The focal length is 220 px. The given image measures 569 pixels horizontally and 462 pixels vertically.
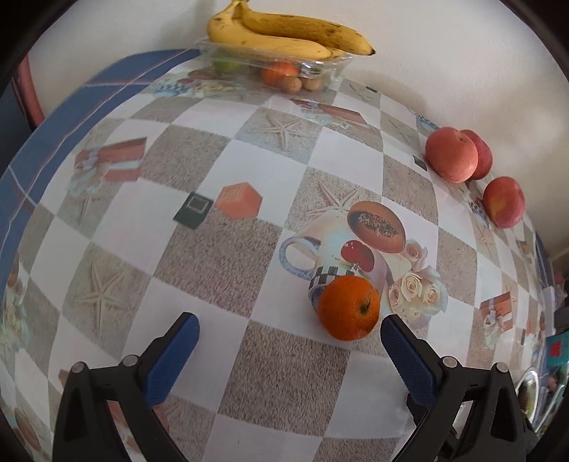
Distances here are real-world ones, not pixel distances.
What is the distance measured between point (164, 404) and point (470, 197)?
0.392 meters

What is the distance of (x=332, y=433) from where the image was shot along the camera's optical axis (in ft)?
0.328

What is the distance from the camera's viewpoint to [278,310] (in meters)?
0.125

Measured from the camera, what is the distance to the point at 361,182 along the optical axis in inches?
6.70

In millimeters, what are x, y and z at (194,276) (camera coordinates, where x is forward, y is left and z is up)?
(122, 56, -16)

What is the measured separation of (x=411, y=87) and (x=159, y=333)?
0.448 metres

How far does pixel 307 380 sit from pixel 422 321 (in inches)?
3.86

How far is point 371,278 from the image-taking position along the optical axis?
0.143 m

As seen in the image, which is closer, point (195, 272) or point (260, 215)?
point (195, 272)

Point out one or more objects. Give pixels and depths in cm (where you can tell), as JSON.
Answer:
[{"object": "orange", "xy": [349, 307], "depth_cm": 10.5}, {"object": "white wall", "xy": [426, 53]}]

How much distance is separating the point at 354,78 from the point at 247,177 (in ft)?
0.965

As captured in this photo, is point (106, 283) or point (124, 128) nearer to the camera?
point (106, 283)

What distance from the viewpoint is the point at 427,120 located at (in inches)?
10.86

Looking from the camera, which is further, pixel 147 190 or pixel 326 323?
pixel 147 190

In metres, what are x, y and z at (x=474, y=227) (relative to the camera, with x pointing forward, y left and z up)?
(0.188, -0.220, 0.026)

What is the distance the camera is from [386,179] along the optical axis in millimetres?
178

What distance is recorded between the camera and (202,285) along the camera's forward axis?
121 mm

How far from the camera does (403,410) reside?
111 mm
